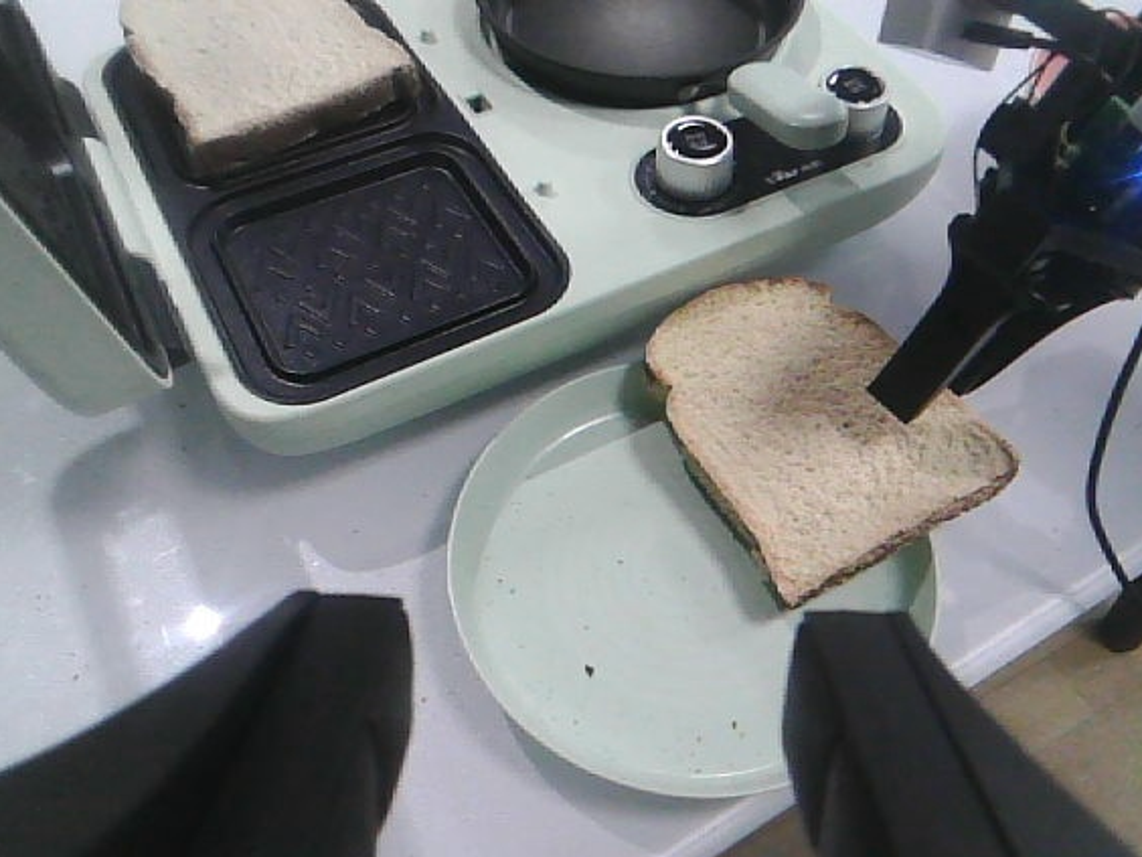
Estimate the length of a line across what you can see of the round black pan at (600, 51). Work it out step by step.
True span ≈ 12.6 cm
Edge pixels: (503, 53), (770, 53)
Apparent span = 770 − 503 = 267 px
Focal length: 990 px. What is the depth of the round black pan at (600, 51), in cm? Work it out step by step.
Distance from the camera = focal length × true span / apparent span = 990 × 12.6 / 267 = 46.7 cm
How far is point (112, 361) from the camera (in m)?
0.298
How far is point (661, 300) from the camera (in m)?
0.427
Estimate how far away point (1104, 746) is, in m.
1.165
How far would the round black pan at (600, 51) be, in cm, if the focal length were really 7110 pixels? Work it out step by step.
Distance from the camera = focal length × true span / apparent span = 7110 × 12.6 / 267 = 335.5 cm
